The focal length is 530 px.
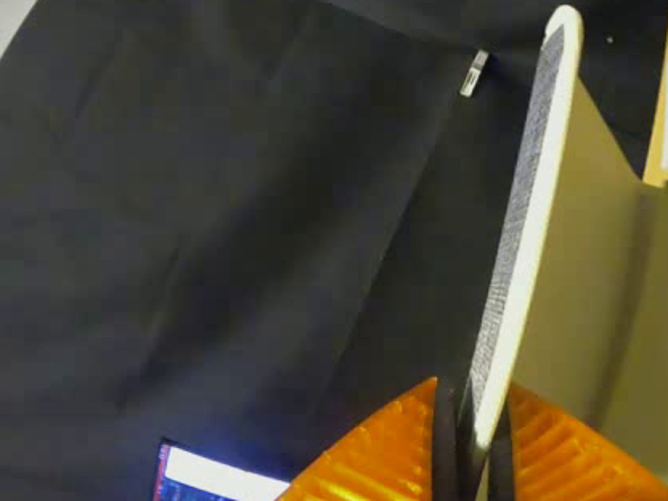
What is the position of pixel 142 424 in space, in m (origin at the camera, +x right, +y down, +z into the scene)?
(-0.433, 0.436, 1.035)

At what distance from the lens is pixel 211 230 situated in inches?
39.71

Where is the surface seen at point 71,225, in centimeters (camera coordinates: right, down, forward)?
(-56.7, -3.3, 103.0)

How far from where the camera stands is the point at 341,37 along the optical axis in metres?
0.991

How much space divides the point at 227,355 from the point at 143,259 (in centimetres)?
26.6

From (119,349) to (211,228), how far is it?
1.181ft

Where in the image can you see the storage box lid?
(525, 209)

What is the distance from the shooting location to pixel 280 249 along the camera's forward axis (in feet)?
3.277

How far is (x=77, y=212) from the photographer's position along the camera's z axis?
1.029 meters

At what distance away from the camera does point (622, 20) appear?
73.7 centimetres

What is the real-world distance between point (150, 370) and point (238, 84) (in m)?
0.683

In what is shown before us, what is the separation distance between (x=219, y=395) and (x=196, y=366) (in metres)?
0.077

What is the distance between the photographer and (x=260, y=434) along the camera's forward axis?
1013 millimetres

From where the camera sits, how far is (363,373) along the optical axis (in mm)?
989

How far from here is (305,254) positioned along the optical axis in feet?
3.267
